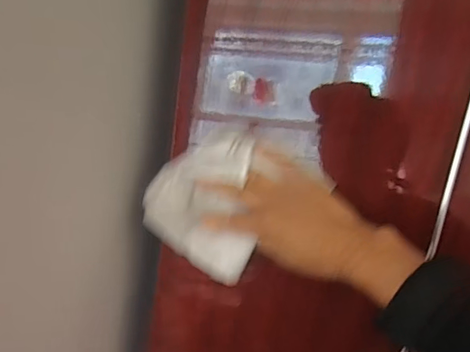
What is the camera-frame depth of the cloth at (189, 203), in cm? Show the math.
Edges: (220, 129), (221, 283)
Actual span across the view ≈ 15.3 cm
Span in pixels = √((221 - 220)² + (283 - 129)²) = 154 px
Focal length ≈ 420 px
Distance from the camera = focal length × actual span / span in pixels = 420 × 15.3 / 154 = 41.7 cm
